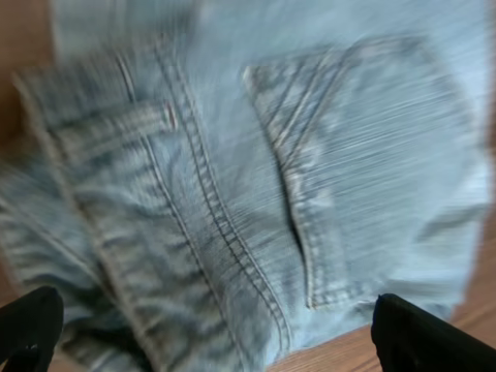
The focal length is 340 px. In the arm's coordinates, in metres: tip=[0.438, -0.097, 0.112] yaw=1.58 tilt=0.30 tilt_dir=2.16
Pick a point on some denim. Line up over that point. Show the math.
Denim: at (243, 182)
Where the gripper would land: (169, 185)
Gap right in the picture ≈ 0.033 m
Gap up in the picture ≈ 0.013 m
Picture right, in the arm's axes = (cos(yaw), sin(yaw)) = (cos(1.58), sin(1.58)) = (-0.009, 1.000)
Picture up, in the arm's axes = (-sin(yaw), cos(yaw)) = (-1.000, -0.009)
Move = gap right · picture right + gap up · picture up = 0.033 · (-0.009, 1.000) + 0.013 · (-1.000, -0.009) = (-0.013, 0.033) m
Target = tip + move = (0.438, -0.097) + (-0.013, 0.033) = (0.425, -0.064) m
Length of the move = √((-0.013)² + 0.033²) = 0.035 m
Lined up before the move (within 0.02 m)? 0.035 ≥ 0.02, so no
